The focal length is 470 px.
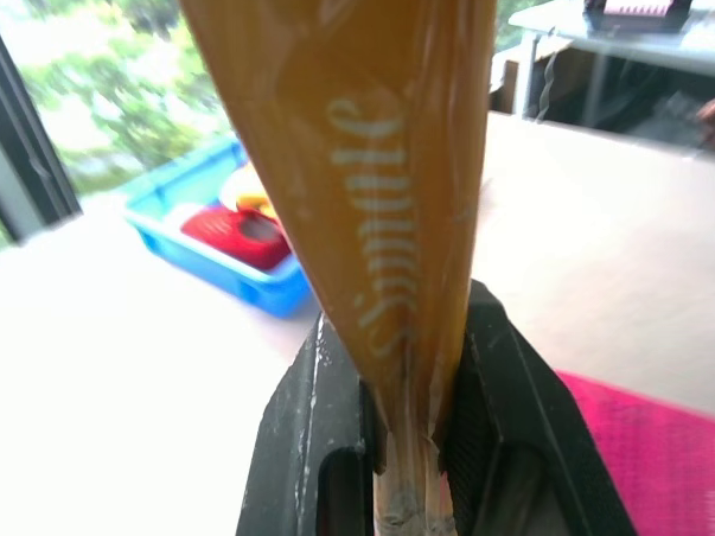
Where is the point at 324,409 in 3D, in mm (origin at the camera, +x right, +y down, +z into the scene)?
(-4, 18, 60)

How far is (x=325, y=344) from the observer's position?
0.224ft

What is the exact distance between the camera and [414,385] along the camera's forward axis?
0.064m

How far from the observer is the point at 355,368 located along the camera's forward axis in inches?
2.51

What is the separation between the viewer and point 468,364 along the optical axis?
0.065 metres

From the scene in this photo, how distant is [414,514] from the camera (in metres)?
0.079

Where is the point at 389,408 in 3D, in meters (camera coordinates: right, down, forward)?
(0.004, 0.020, 0.065)

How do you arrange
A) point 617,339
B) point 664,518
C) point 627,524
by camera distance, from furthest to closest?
point 617,339, point 664,518, point 627,524

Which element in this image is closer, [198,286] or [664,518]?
[664,518]

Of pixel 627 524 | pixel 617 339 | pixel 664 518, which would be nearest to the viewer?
pixel 627 524

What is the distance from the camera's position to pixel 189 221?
431 mm

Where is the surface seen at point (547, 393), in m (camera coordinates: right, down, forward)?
(0.025, 0.017, 0.061)

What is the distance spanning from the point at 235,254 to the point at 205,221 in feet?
0.164

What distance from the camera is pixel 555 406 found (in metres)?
0.060

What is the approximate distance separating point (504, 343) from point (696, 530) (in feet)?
0.882

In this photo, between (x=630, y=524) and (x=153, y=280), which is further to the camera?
(x=153, y=280)

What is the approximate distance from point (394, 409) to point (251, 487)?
0.021 metres

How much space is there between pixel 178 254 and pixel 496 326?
15.87 inches

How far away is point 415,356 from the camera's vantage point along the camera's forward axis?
0.062 metres

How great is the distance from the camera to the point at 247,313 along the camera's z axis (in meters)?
0.382

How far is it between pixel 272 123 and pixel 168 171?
0.475 metres

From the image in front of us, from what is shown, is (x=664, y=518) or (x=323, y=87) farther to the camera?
(x=664, y=518)
